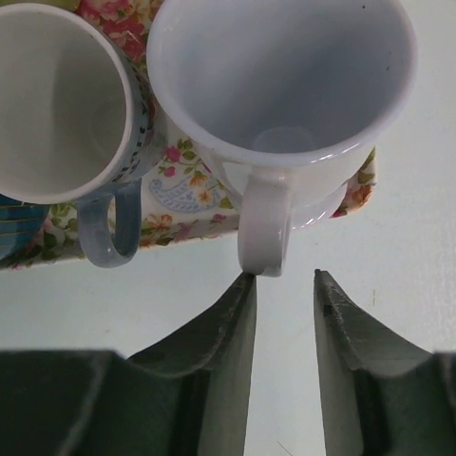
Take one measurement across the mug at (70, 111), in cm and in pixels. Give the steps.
Physical size ≈ 6.6 cm
Endpoints: (8, 196), (117, 48)
Size in pixels = sqrt((117 - 8)^2 + (196 - 48)^2) = 184 px
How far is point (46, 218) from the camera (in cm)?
22.6
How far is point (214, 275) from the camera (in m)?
0.242
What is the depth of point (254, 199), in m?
0.114
